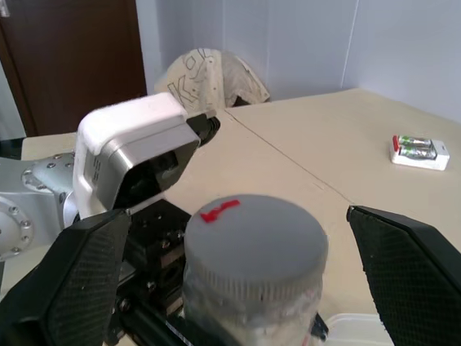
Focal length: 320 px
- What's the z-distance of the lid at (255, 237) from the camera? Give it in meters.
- 0.096 m.
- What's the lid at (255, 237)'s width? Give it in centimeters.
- 4.1 cm.
